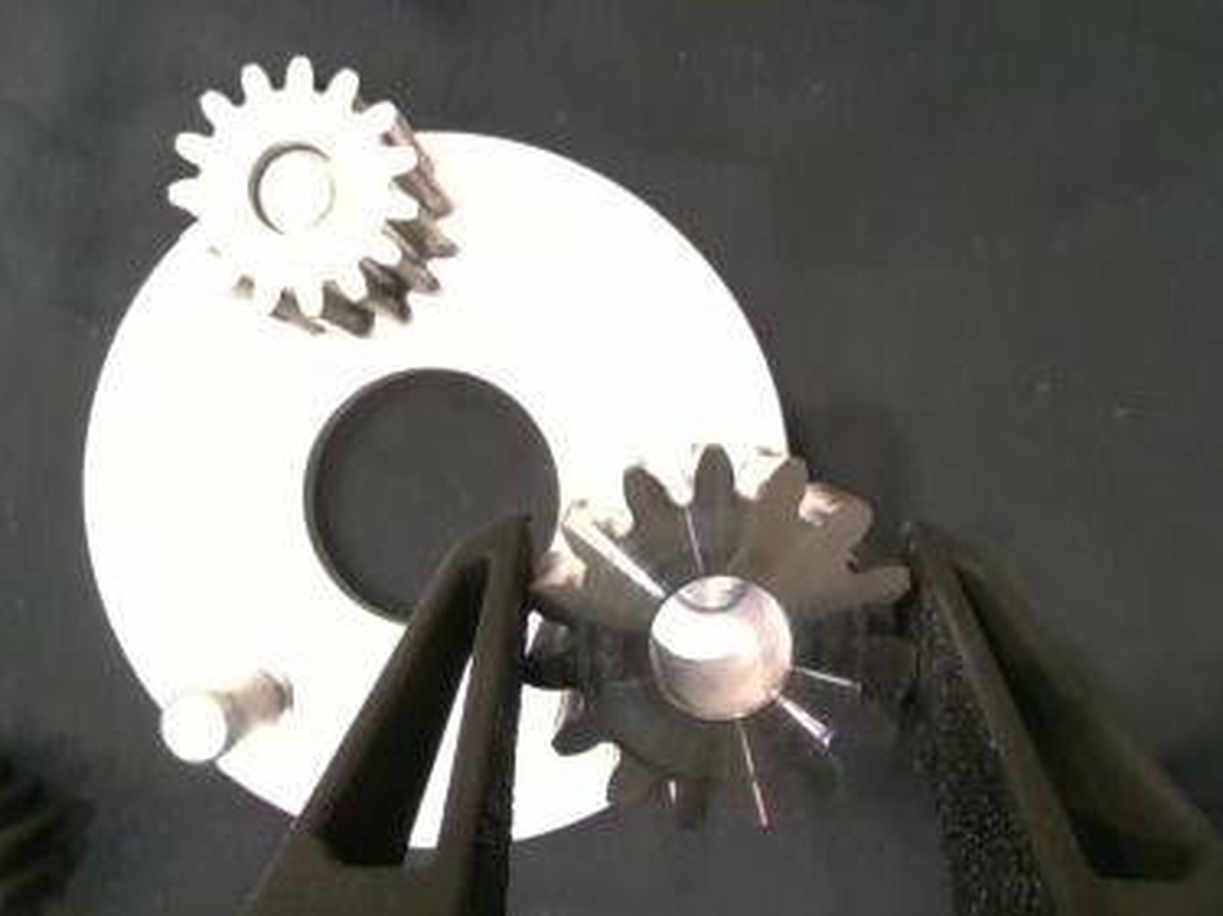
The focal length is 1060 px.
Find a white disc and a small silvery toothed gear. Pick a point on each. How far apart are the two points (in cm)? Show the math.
White disc: pixel (582, 311), depth ≈ 19.8 cm
Small silvery toothed gear: pixel (728, 656), depth ≈ 11.2 cm
Gap across the image ≈ 6.2 cm
Depth gap = 19.8 - 11.2 = 8.6 cm
Total distance = sqrt(gap across the image^2 + depth gap^2) = sqrt(6.2^2 + 8.6^2) = 10.6 cm
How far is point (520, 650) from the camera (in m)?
0.10
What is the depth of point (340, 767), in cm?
8.5
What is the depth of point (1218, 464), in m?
0.20
